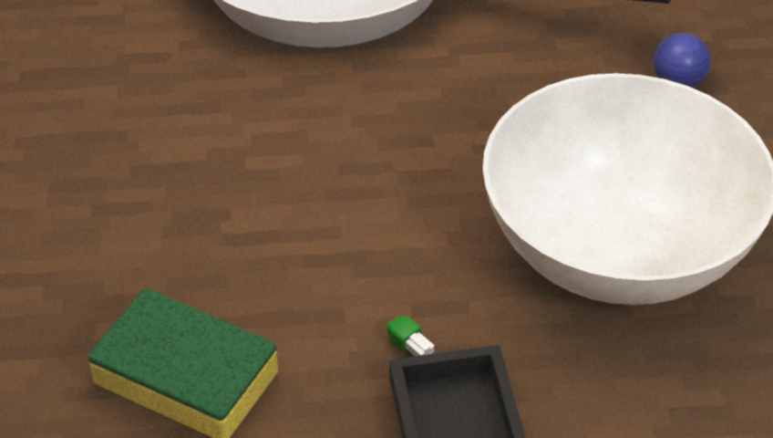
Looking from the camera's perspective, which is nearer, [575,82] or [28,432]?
[28,432]

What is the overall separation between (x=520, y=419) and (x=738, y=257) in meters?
0.174

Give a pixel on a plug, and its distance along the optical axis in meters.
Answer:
(408, 337), 1.018 meters

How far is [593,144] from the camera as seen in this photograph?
3.673ft

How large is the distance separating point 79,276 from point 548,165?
0.335 metres

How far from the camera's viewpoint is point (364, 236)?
1.097 metres

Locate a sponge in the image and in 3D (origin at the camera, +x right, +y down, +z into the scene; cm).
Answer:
(184,363), at (-12.6, 9.0, 98.3)

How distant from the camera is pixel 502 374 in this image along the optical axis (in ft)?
3.240

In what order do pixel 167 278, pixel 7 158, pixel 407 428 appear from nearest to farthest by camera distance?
pixel 407 428
pixel 167 278
pixel 7 158

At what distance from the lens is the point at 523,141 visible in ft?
3.589

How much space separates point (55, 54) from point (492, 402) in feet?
1.556

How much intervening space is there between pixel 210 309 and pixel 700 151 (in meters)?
0.358

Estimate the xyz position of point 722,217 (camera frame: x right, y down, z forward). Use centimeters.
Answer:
(23.0, -0.1, 107.5)

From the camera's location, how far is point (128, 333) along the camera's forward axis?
1.000 m

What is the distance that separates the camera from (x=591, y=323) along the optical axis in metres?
1.042

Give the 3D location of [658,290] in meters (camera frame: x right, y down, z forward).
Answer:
(0.170, 0.045, 0.982)

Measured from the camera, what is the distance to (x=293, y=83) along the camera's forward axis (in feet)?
3.964

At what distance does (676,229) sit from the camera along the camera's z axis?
1.093 meters
